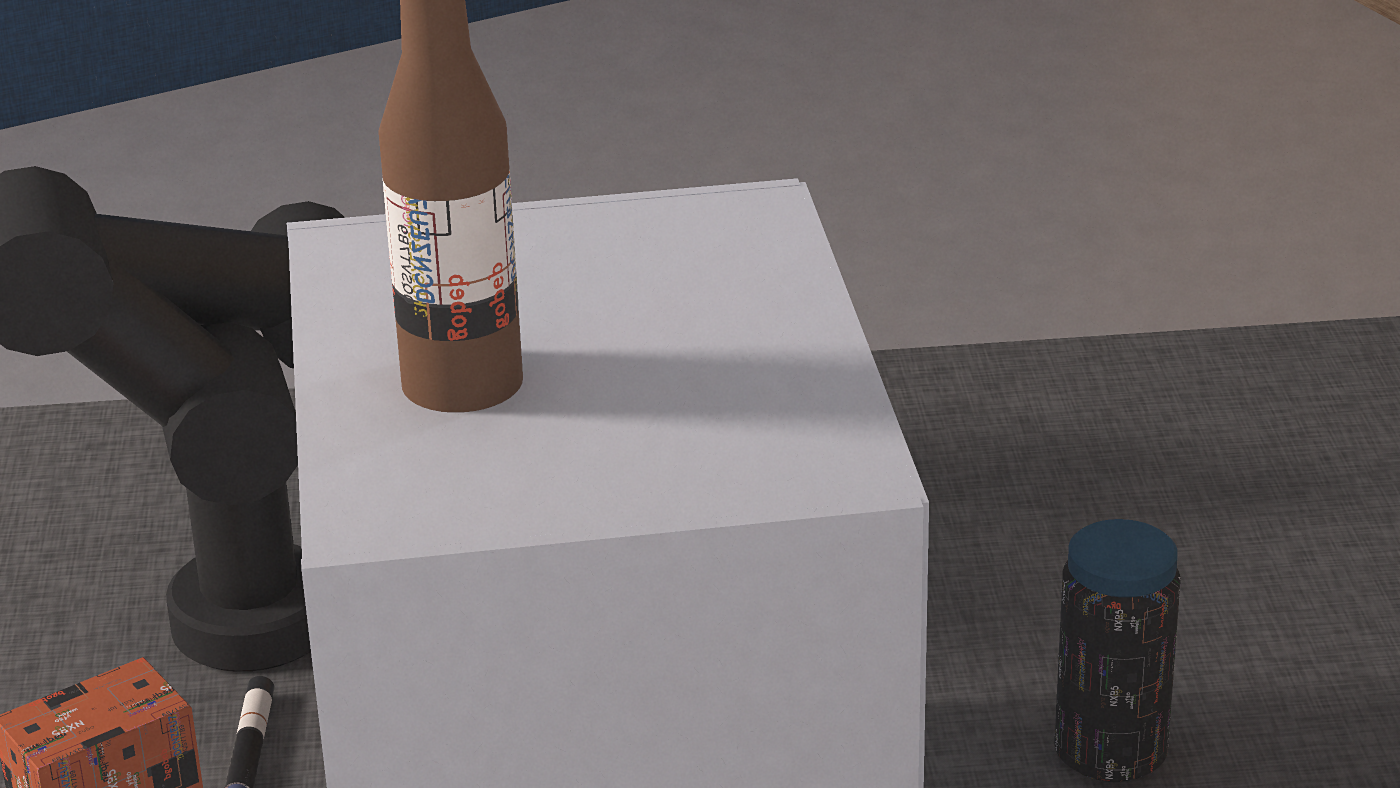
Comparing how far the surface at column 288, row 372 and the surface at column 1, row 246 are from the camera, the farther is the surface at column 288, row 372.
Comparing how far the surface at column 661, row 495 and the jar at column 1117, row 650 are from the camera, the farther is the jar at column 1117, row 650.
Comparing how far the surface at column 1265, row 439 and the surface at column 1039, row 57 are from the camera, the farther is the surface at column 1039, row 57.
